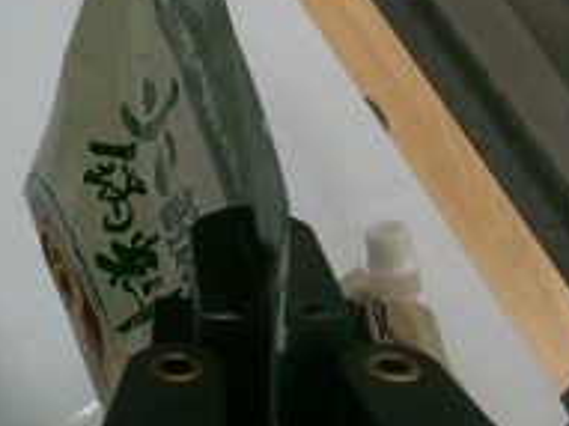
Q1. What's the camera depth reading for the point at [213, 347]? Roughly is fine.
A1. Roughly 0.08 m.

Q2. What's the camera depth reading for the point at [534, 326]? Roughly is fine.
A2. Roughly 0.52 m.

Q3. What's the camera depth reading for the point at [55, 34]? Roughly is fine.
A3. Roughly 0.40 m.

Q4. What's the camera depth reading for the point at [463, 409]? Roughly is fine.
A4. Roughly 0.07 m.

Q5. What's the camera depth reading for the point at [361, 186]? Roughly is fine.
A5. Roughly 0.46 m.

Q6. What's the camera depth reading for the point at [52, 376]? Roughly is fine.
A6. Roughly 0.33 m.

